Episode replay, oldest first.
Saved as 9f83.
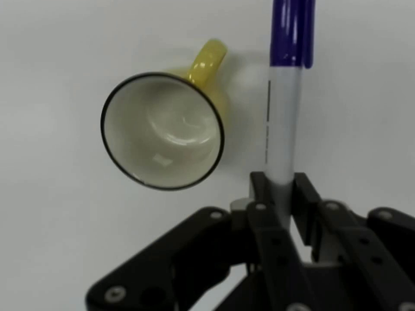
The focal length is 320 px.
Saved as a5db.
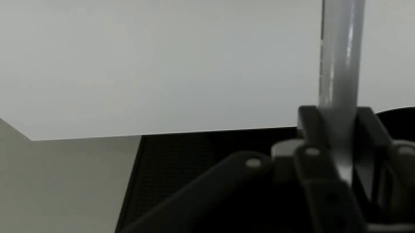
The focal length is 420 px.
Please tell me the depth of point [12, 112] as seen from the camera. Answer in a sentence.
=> The camera is 0.615 m from point [12, 112].
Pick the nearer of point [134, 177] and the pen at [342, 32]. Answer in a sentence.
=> The pen at [342, 32] is closer.
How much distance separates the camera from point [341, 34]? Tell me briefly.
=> Estimated at 0.142 m.
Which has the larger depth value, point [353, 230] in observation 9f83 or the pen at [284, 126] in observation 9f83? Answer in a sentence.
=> That would be the pen at [284, 126] in observation 9f83.
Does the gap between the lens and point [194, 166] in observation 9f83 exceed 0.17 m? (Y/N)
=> Y
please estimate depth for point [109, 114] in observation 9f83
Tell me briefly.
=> About 0.249 m from the camera.
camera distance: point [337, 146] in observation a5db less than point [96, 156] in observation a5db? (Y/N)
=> Y
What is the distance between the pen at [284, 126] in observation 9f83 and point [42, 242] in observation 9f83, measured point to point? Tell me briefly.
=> approx 0.399 m
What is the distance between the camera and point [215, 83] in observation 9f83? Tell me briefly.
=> 0.296 m.
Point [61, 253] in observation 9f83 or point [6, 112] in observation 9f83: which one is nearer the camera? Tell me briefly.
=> Point [6, 112] in observation 9f83, by the look of it.
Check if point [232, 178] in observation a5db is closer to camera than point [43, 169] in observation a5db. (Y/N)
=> Y
